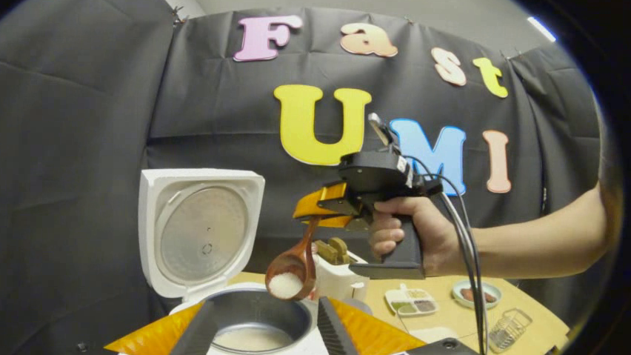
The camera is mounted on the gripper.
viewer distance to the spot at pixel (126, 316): 0.518 m
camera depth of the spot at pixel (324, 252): 0.699 m
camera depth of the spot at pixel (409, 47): 0.914 m
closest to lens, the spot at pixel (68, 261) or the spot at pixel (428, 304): The spot at pixel (68, 261)
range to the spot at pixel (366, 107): 0.885 m
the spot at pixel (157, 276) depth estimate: 0.284 m
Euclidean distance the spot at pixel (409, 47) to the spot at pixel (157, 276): 1.317 m
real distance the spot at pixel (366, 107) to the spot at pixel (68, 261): 1.203 m
